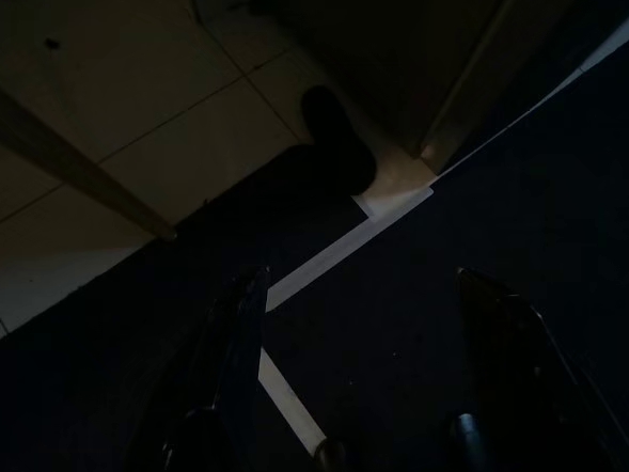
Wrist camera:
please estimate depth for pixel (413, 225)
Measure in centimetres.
76.3 centimetres.
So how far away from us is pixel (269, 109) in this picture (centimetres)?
Looks like 82.4 centimetres.
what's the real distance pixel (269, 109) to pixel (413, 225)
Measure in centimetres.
That's roughly 34.9 centimetres.
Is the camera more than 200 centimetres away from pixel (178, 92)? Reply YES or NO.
NO
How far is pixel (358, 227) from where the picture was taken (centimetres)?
Its depth is about 75.6 centimetres.
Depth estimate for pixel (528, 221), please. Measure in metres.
It's roughly 0.772 metres from the lens.
